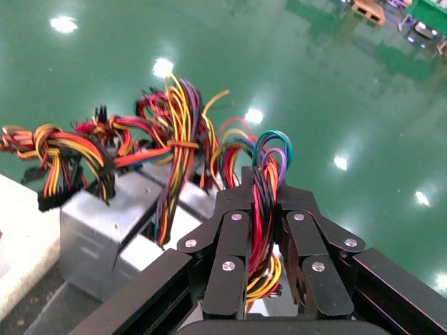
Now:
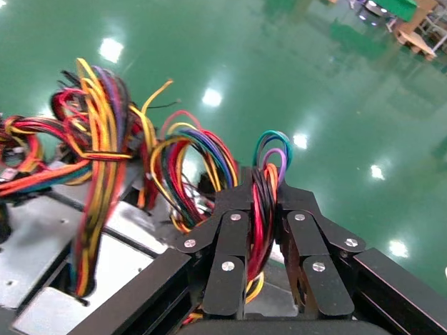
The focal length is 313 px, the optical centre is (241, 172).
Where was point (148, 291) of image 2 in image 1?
on the gripper
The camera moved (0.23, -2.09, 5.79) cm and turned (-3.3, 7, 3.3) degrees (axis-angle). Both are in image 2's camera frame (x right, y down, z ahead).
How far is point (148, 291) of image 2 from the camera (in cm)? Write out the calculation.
In image 1: it moves with the camera, so can't triangulate
Depth by eye: about 8.0 cm
